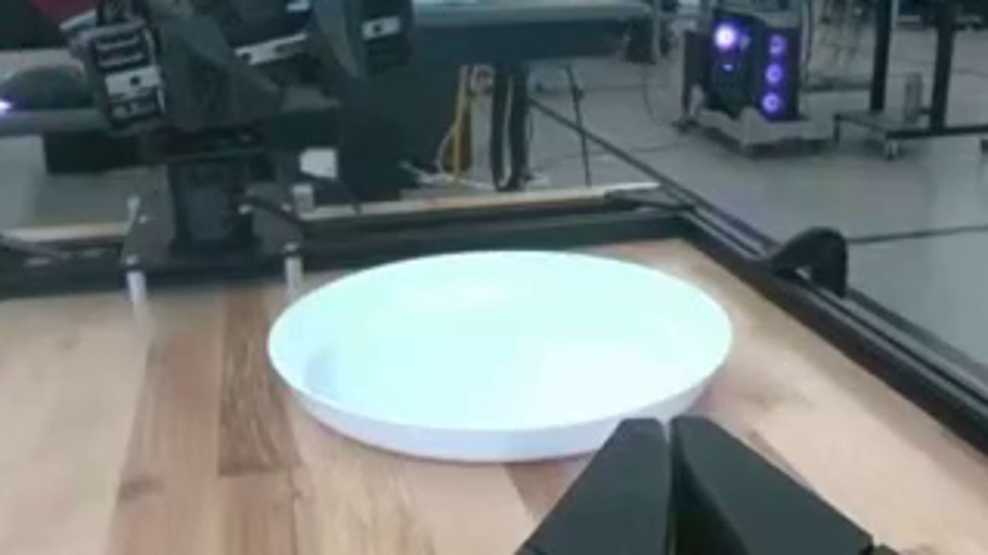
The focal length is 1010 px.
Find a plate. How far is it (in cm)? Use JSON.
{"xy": [475, 355], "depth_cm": 60.6}
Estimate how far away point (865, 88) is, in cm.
501.9
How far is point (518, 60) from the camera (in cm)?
127.3
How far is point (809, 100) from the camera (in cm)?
501.6
